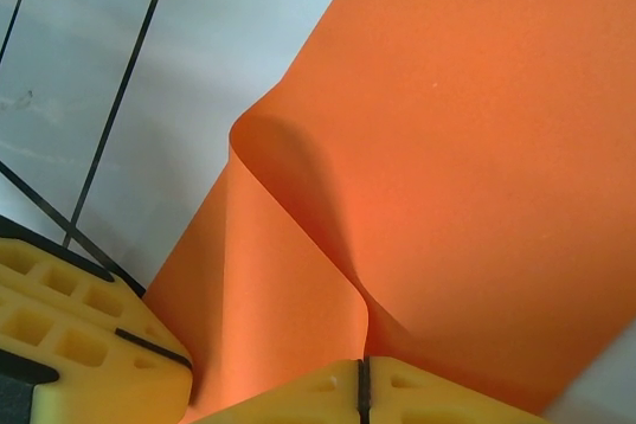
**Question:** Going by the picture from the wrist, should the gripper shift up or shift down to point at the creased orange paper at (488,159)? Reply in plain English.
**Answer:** Aiming the end effector at the creased orange paper at (488,159) requires, in the camera image, a move up.

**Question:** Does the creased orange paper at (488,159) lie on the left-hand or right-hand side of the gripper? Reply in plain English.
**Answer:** Relative to my fingers, the creased orange paper at (488,159) is on my right.

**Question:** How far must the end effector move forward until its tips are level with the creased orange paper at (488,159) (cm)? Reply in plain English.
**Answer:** Measured along the approach axis, the fingertips are short of the creased orange paper at (488,159) by 1.9 centimetres.

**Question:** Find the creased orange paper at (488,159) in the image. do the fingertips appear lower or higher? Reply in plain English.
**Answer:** In the image, the fingertips appear lower than the creased orange paper at (488,159).

